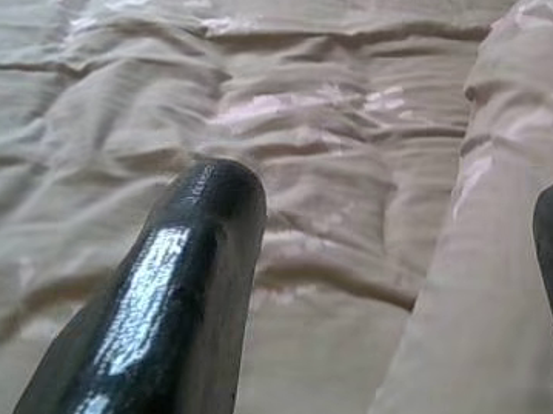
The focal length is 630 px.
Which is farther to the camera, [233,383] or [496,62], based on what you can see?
[496,62]

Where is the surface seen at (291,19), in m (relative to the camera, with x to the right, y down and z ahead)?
(0.017, -0.216, 0.704)

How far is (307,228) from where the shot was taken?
0.488 m

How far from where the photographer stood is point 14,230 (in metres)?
0.474

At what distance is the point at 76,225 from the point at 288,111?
8.71 inches

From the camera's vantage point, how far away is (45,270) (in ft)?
1.478

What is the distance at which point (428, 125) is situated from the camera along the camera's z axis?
1.940 feet

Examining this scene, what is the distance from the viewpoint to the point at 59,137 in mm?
548

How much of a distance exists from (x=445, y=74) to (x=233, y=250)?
613 millimetres

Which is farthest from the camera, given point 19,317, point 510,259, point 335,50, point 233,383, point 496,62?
point 335,50

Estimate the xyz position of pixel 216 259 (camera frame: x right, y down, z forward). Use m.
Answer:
(-0.007, 0.006, 0.075)

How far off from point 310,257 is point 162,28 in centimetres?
34.5

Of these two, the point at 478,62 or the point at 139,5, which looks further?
the point at 139,5

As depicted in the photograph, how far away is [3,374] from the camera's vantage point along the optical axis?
39.9cm

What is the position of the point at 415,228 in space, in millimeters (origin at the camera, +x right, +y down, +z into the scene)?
(112, 17, 497)

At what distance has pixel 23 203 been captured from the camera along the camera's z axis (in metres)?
0.493

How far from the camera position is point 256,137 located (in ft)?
1.845

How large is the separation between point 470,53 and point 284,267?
37.1 centimetres

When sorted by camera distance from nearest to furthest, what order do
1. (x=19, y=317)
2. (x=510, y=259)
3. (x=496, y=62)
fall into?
(x=510, y=259)
(x=19, y=317)
(x=496, y=62)

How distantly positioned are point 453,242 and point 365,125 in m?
0.231

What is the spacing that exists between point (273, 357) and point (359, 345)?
2.26 inches

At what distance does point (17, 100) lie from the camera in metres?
0.580

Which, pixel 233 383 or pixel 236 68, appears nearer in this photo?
pixel 233 383
